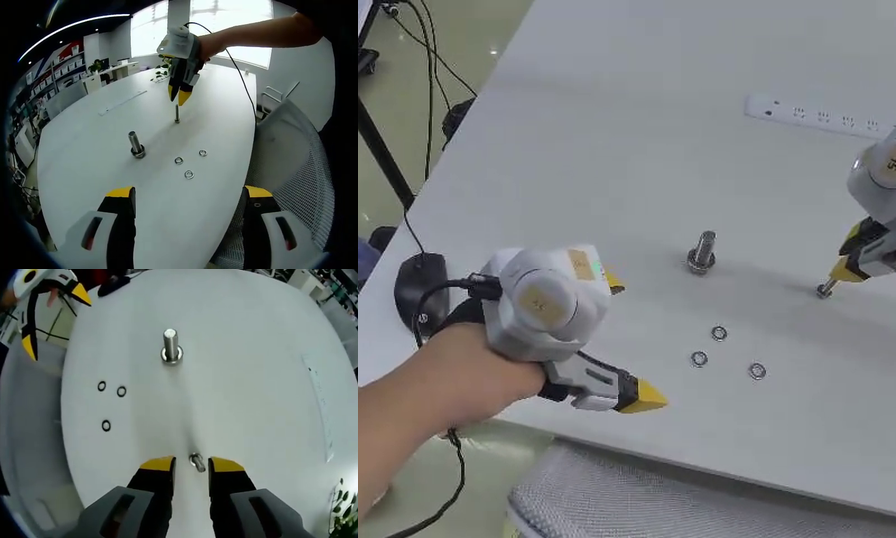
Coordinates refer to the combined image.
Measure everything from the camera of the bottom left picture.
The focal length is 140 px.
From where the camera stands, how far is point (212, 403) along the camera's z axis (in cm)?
20.8

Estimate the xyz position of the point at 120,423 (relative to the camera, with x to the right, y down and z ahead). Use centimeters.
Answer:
(-9.2, 3.2, 20.2)

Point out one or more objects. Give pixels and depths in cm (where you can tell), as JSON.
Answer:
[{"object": "small upright bolt", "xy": [197, 462]}, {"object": "large upright bolt", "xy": [171, 346], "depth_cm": 17.5}]

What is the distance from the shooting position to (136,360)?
22.4 cm

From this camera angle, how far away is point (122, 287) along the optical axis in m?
0.28

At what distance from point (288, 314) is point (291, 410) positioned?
329 mm

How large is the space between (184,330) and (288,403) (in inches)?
9.70

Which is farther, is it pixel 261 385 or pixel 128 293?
pixel 128 293

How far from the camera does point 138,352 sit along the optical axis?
8.95 inches

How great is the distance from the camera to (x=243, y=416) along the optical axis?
0.20 metres

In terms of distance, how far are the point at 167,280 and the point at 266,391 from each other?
1.285 feet

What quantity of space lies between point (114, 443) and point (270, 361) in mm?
321

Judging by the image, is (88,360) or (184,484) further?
(88,360)

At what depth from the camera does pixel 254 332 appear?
0.24m

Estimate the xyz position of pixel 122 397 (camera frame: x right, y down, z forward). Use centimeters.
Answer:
(-9.2, -0.8, 21.1)

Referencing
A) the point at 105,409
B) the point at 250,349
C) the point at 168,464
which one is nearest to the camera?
the point at 168,464

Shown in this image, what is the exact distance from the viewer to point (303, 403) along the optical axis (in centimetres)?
20.7

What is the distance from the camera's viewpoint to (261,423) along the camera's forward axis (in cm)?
20.0
